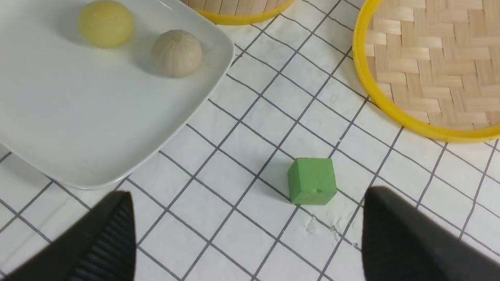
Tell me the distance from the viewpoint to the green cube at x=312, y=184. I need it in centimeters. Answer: ~42 cm
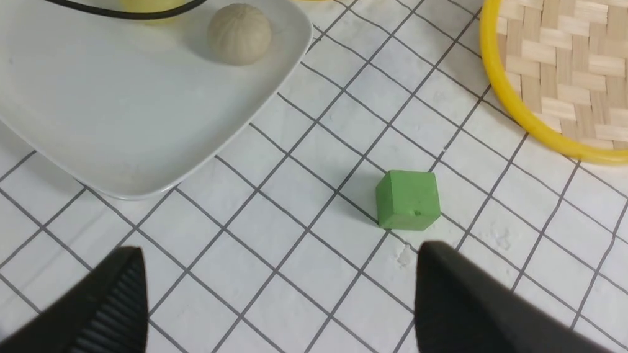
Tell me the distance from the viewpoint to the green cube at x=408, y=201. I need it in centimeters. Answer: ~39 cm
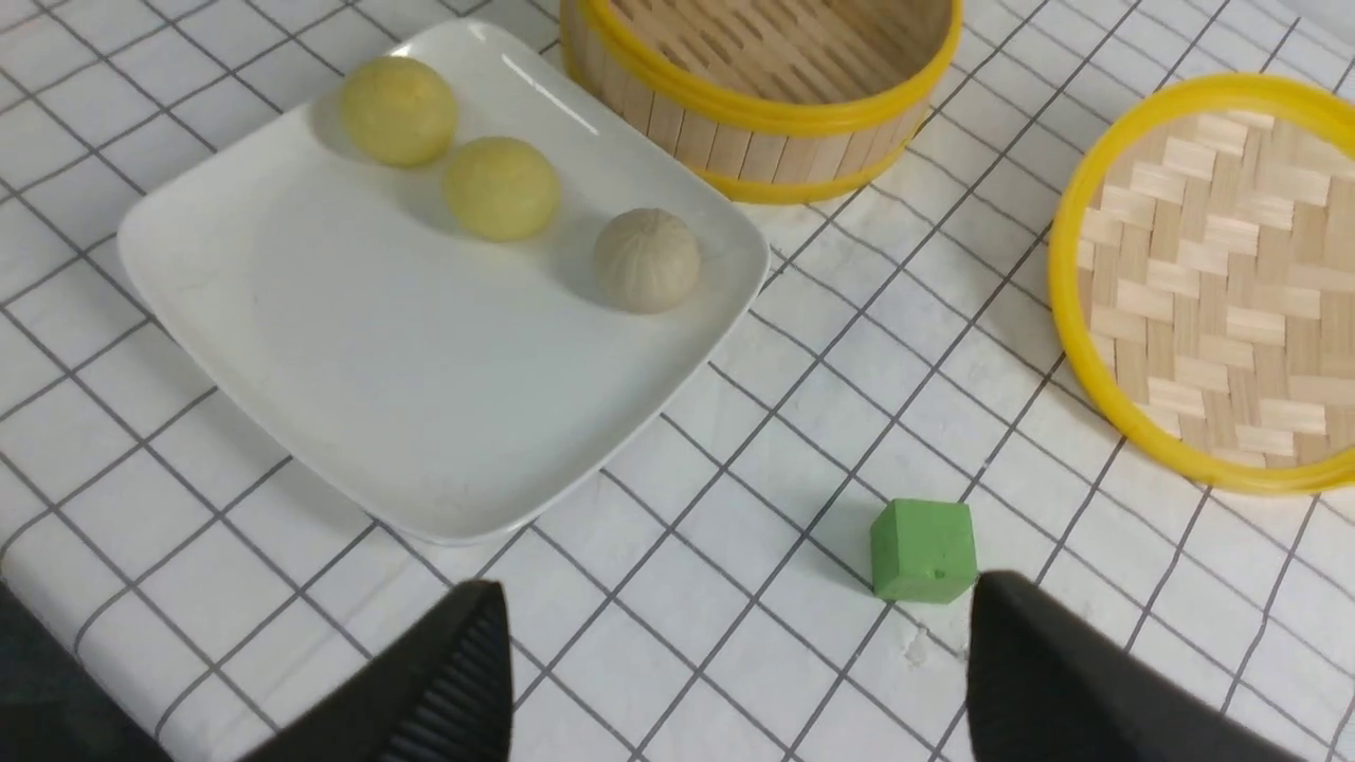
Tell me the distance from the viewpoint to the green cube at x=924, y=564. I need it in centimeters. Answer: ~39 cm
